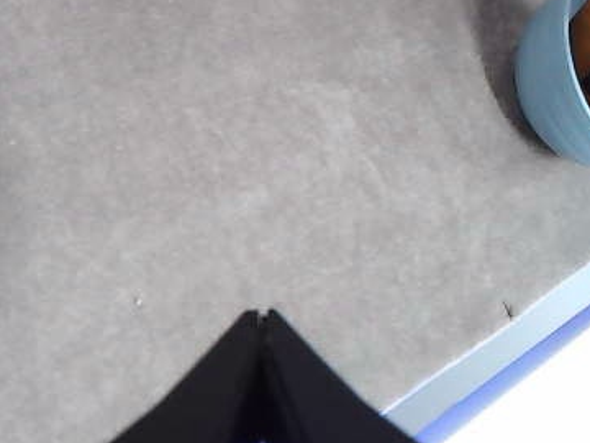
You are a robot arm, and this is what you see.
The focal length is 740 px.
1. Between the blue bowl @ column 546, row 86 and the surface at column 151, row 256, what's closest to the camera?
The surface at column 151, row 256.
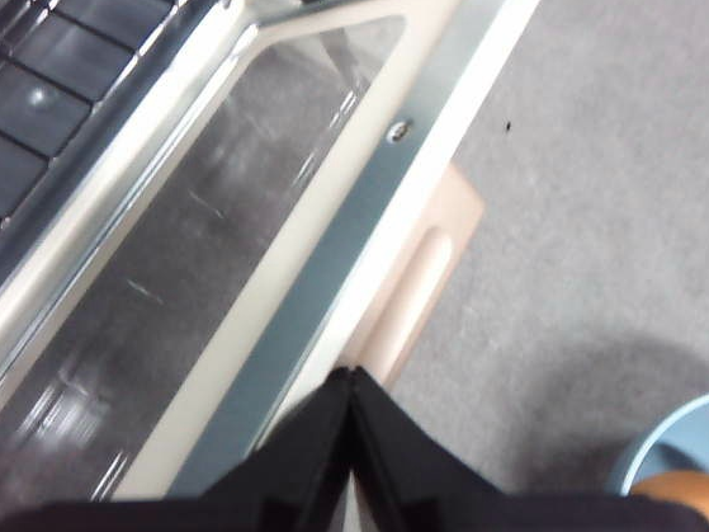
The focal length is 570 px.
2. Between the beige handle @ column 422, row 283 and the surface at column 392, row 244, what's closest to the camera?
The surface at column 392, row 244.
